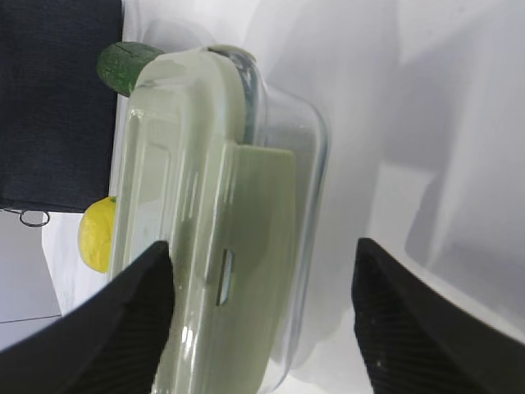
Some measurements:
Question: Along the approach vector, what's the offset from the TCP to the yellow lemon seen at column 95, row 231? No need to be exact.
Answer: 18 centimetres

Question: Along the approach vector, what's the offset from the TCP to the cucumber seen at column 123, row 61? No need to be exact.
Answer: 20 centimetres

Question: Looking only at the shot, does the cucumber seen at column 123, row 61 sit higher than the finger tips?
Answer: yes

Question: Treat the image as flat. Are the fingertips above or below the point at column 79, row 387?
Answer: above

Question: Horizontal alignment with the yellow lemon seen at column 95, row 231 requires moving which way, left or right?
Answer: left

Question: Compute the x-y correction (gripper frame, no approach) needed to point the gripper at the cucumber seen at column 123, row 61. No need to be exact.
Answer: left 9 centimetres, up 3 centimetres

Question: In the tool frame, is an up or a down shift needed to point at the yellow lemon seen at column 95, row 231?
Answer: down

